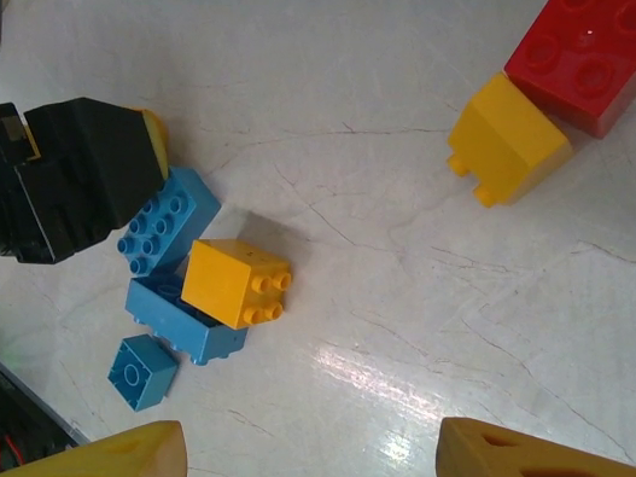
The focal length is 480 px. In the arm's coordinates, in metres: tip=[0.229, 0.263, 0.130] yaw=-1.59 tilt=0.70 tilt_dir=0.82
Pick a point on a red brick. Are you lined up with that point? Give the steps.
Red brick: at (595, 48)
Where the gripper would land if lowered straight down: (464, 347)
Gap right in the image ≈ 0.047 m
Gap up in the image ≈ 0.094 m
Image right, in the arm's axes = (cos(yaw), sin(yaw)) = (cos(-1.59), sin(-1.59)) = (-0.019, -1.000)
Image up, in the arm's axes = (-sin(yaw), cos(yaw)) = (1.000, -0.019)
Move = gap right × image right + gap up × image up = 0.047 × (-0.019, -1.000) + 0.094 × (1.000, -0.019) = (0.093, -0.049) m
Target = tip + move = (0.229, 0.263) + (0.093, -0.049) = (0.322, 0.214) m
Distance to move = √(0.093² + (-0.049)²) = 0.105 m
Lined up (within 0.02 m)? 0.105 ≥ 0.02, so no
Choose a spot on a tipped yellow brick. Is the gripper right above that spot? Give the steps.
Tipped yellow brick: at (507, 139)
Where the gripper would land if lowered straight down: (464, 347)
Gap right in the image ≈ 0.023 m
Gap up in the image ≈ 0.074 m
Image right, in the arm's axes = (cos(yaw), sin(yaw)) = (cos(-1.59), sin(-1.59)) = (-0.019, -1.000)
Image up, in the arm's axes = (-sin(yaw), cos(yaw)) = (1.000, -0.019)
Move = gap right × image right + gap up × image up = 0.023 × (-0.019, -1.000) + 0.074 × (1.000, -0.019) = (0.074, -0.024) m
Target = tip + move = (0.229, 0.263) + (0.074, -0.024) = (0.303, 0.239) m
Distance to move = √(0.074² + (-0.024)²) = 0.078 m
Lined up (within 0.02 m)? 0.078 ≥ 0.02, so no
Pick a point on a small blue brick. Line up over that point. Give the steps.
Small blue brick: at (141, 370)
Where the gripper would land if lowered straight down: (464, 347)
Gap right in the image ≈ -0.181 m
Gap up in the image ≈ -0.026 m
Image right, in the arm's axes = (cos(yaw), sin(yaw)) = (cos(-1.59), sin(-1.59)) = (-0.019, -1.000)
Image up, in the arm's axes = (-sin(yaw), cos(yaw)) = (1.000, -0.019)
Move = gap right × image right + gap up × image up = -0.181 × (-0.019, -1.000) + (-0.026) × (1.000, -0.019) = (-0.023, 0.181) m
Target = tip + move = (0.229, 0.263) + (-0.023, 0.181) = (0.206, 0.444) m
Distance to move = √((-0.023)² + 0.181²) = 0.182 m
Lined up before the move (within 0.02 m)? 0.182 ≥ 0.02, so no
